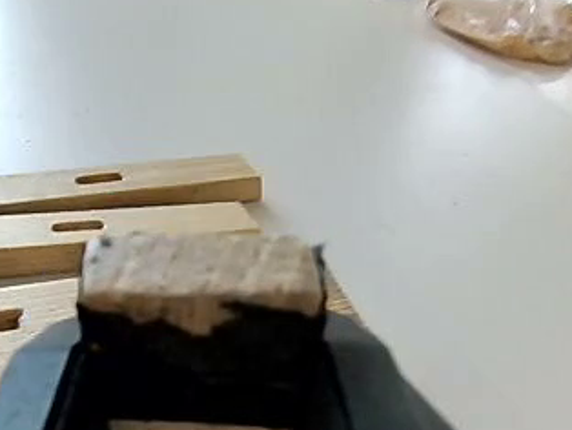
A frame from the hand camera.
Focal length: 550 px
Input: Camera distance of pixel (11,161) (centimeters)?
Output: 38.1 centimeters
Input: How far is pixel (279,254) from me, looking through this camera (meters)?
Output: 0.076 meters
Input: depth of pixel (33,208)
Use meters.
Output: 0.326 meters
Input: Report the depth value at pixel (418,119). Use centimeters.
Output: 53.5 centimeters
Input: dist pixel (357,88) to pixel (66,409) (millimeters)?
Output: 537 millimeters
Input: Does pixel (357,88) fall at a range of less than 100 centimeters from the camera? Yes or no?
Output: Yes
